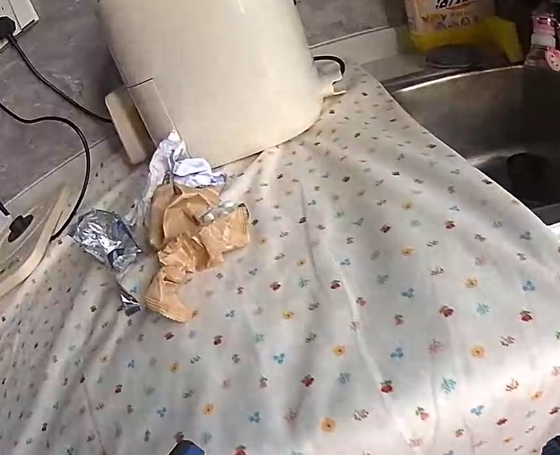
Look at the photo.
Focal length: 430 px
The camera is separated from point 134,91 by 17.4 inches.
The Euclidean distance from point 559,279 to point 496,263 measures 1.6 inches.
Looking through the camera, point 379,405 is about 7.9 inches away.
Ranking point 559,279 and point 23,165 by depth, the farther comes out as point 23,165.
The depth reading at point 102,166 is 26.2 inches.
